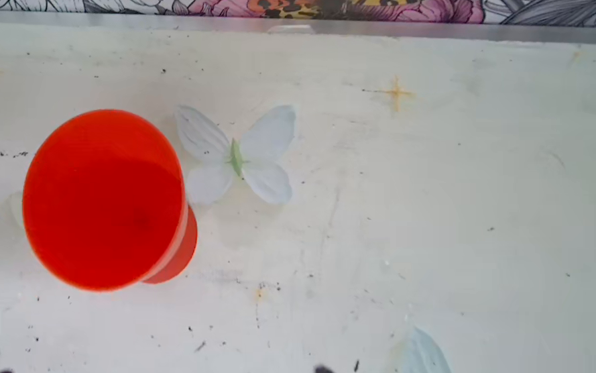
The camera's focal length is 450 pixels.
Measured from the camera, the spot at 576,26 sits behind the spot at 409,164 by 74 millimetres.
